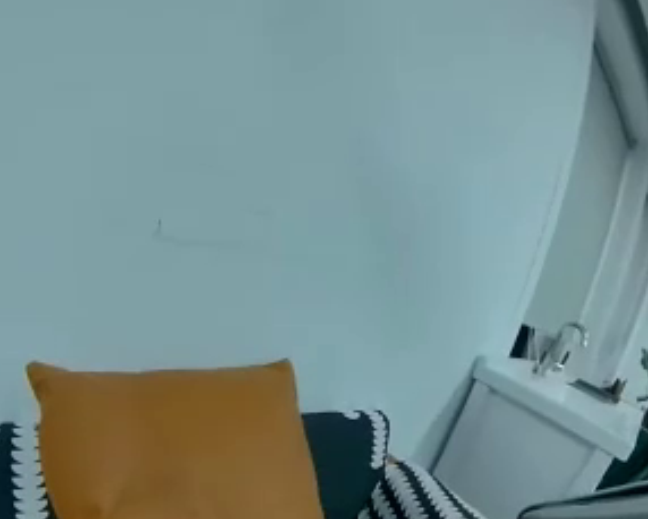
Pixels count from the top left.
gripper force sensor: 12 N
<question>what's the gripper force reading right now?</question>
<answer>12 N</answer>
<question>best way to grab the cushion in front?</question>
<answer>Pinch it gently by a top corner or edge and lift slowly, since it looks soft and will deform.</answer>
<question>Distance of the large pillow at <175, 470> from the lens? I need it in cm.</question>
<answer>Estimated at 30 centimeters.</answer>
<question>What depth would a depth sensor at the camera report for the spot at <16, 440>? I need it in cm.</question>
<answer>32 centimeters or so.</answer>
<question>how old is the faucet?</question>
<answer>Can't tell from the photo.</answer>
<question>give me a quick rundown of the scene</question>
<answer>An orange-brown cushion sits in front of dark, black-and-white patterned fabric against a plain pale wall. To the right there's a white counter with a curved metal faucet, next to what looks like a window frame. The view is tilted and distorted toward the right side.</answer>
<question>Can you tell me whether the spot at <60, 470> or the spot at <109, 84> is closer to the camera?</question>
<answer>I'd say the spot at <60, 470>.</answer>
<question>Let me know the depth of the spot at <436, 474>. I need it in cm.</question>
<answer>It's roughly 98 centimeters from the lens.</answer>
